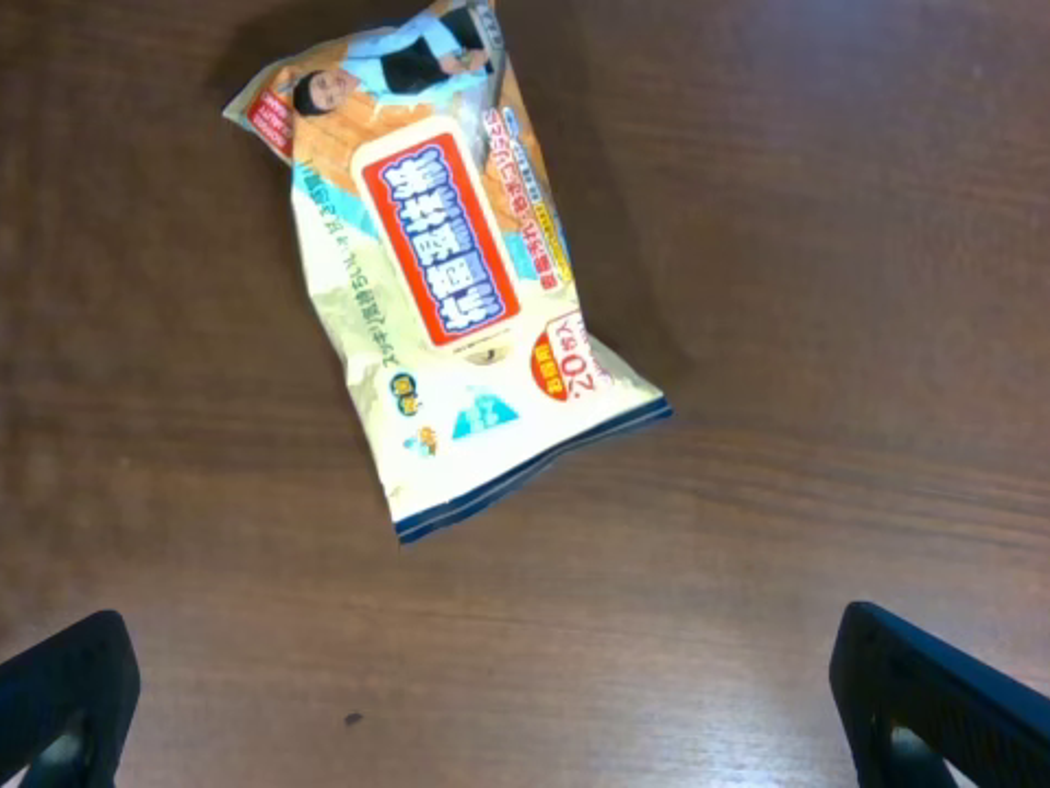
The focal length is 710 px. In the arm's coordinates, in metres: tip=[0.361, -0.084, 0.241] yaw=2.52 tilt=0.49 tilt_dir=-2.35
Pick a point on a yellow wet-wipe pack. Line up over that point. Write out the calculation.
Yellow wet-wipe pack: pixel (484, 384)
Going straight down, the gripper lands at: (446, 482)
Offset right in the picture ≈ 0.017 m
Offset up in the picture ≈ 0.045 m
Picture right, in the arm's axes = (cos(yaw), sin(yaw)) = (cos(2.52), sin(2.52)) = (-0.813, 0.582)
Picture up, in the arm's axes = (-sin(yaw), cos(yaw)) = (-0.582, -0.813)
Move = offset right × picture right + offset up × picture up = 0.017 × (-0.813, 0.582) + 0.045 × (-0.582, -0.813) = (-0.040, -0.027) m
Target = tip + move = (0.361, -0.084) + (-0.040, -0.027) = (0.321, -0.111) m
Distance to move = √((-0.040)² + (-0.027)²) = 0.048 m
Lined up before the move (within 0.02 m)? 0.048 ≥ 0.02, so no
